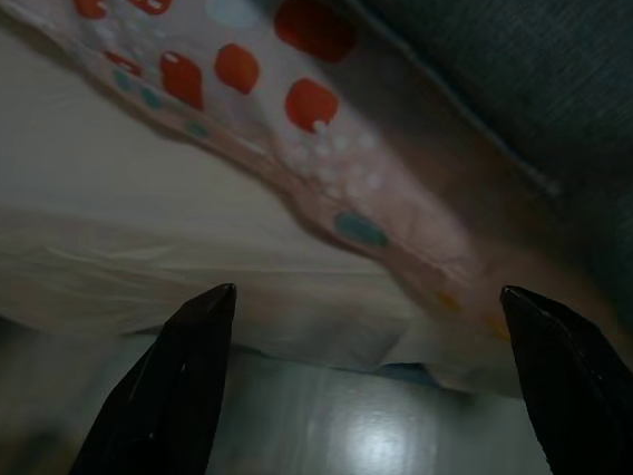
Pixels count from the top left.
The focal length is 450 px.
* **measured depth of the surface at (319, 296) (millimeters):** 305
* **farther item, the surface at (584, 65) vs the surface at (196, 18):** surface at (196, 18)
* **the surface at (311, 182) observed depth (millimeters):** 223
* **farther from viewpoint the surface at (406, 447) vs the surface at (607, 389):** surface at (406, 447)
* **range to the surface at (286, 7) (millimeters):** 185
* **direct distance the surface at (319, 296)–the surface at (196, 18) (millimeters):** 181
